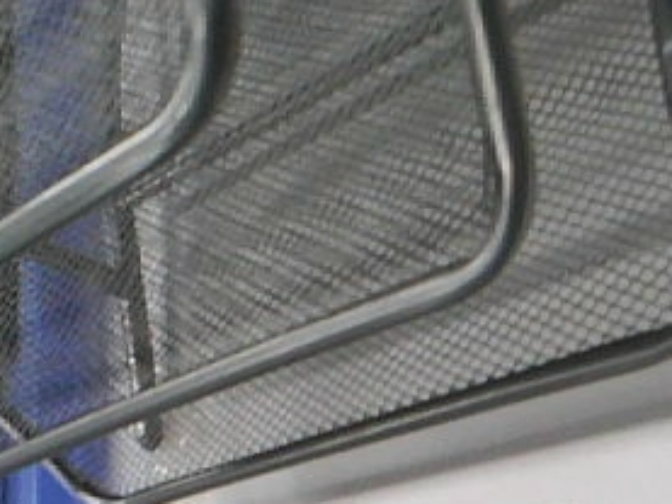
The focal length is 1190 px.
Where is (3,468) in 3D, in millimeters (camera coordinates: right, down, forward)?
(-86, 56, 308)

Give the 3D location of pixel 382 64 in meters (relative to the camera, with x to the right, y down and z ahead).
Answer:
(0.014, -0.056, 0.361)

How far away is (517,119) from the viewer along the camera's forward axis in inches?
6.79

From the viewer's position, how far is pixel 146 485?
14.70 inches

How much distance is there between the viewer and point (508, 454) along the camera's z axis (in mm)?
313

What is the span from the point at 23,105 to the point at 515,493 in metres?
0.168

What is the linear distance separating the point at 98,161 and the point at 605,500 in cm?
16.8

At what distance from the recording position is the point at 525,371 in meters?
0.256

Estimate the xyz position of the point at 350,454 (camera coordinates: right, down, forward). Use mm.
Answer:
(4, 62, 361)

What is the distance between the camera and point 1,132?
0.212m

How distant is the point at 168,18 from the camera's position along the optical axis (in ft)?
0.550

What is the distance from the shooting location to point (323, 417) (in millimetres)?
317

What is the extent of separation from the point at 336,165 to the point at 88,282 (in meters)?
0.108

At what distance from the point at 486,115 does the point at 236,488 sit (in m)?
0.257

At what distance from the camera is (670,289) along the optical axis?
9.12 inches

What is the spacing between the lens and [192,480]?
1.126ft
